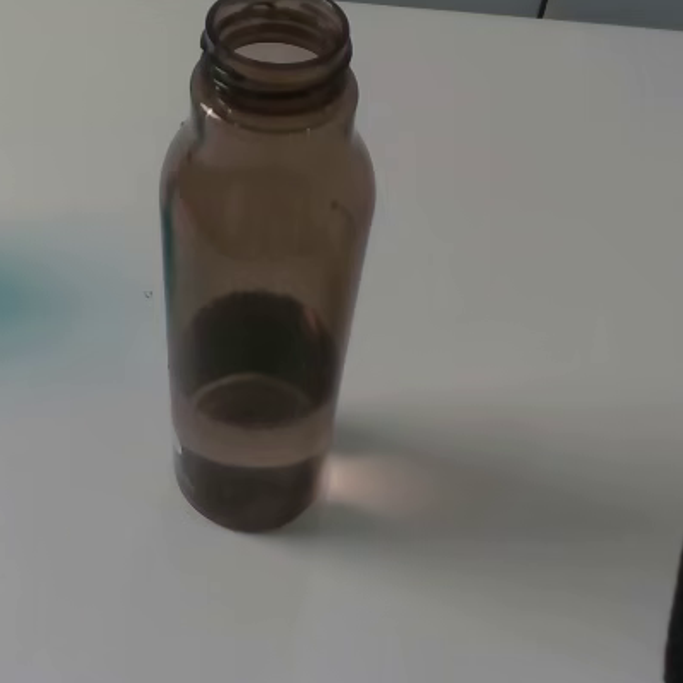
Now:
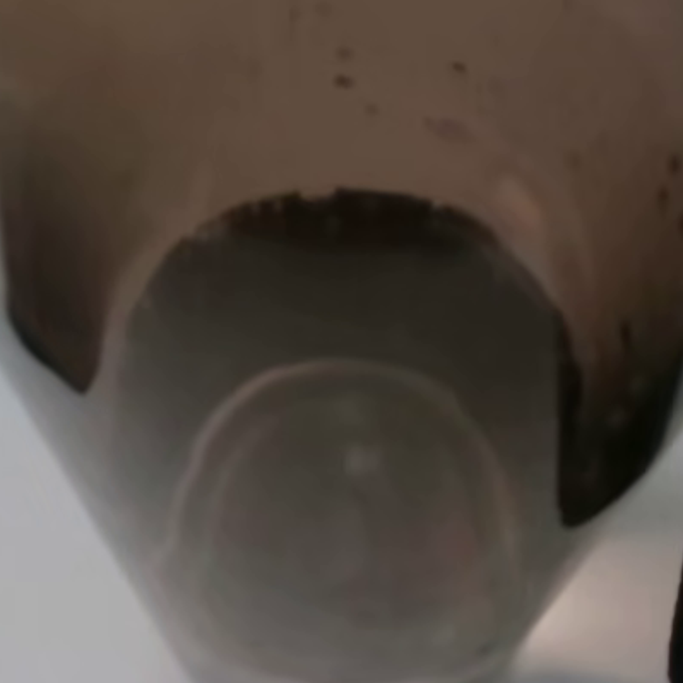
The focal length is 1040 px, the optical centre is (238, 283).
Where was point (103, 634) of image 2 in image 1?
[120, 453]
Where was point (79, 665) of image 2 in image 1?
[109, 464]
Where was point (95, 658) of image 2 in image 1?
[116, 462]
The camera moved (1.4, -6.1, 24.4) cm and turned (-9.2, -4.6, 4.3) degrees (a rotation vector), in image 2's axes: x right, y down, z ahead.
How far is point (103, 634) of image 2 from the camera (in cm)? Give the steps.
Match in image 1: (120, 453)
Lens distortion: small
With the camera's turn undone = (120, 453) rotated by (9.2, 4.6, -4.3) degrees = (212, 289)
Disparity in y = 289 - 634 = -345 px
Pixels from centre = 289 - 283 = 6 px
Depth = (focal length · move down - pixels from centre · move ahead) / disparity = (1040 · (-6.1) - 6 · 24.4) / (-345) = (-6344 - 146.4) / (-345) = -6490.4 / (-345) = 18.8 cm
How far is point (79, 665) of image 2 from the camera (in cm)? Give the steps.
Match in image 1: (109, 464)
Lens distortion: small
With the camera's turn undone = (109, 464) rotated by (9.2, 4.6, -4.3) degrees = (202, 301)
Disparity in y = 301 - 665 = -364 px
Pixels from centre = 301 - 283 = 18 px
Depth = (focal length · move down - pixels from centre · move ahead) / disparity = (1040 · (-6.1) - 18 · 24.4) / (-364) = (-6344 - 439.2) / (-364) = -6783.2 / (-364) = 18.6 cm
